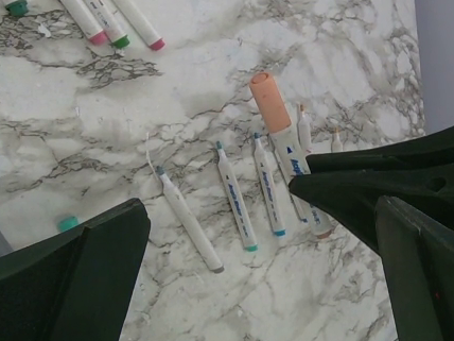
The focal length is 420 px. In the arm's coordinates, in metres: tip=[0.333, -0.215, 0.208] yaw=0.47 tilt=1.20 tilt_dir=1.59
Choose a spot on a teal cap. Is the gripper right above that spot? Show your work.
Teal cap: at (18, 10)
Going straight down, the gripper lands at: (50, 207)
Error right in the picture: about -0.031 m
Error up in the picture: about 0.125 m
Picture right, in the arm's axes = (cos(yaw), sin(yaw)) = (cos(0.47), sin(0.47)) = (0.892, 0.453)
Picture up, in the arm's axes = (-sin(yaw), cos(yaw)) = (-0.453, 0.892)
Move = error right * picture right + error up * picture up = -0.031 * (0.892, 0.453) + 0.125 * (-0.453, 0.892) = (-0.084, 0.097) m
Target = tip + move = (0.333, -0.215) + (-0.084, 0.097) = (0.249, -0.118) m
Distance to move = sqrt((-0.084)^2 + 0.097^2) = 0.128 m
Lined up (within 0.02 m)? 0.128 >= 0.02, so no
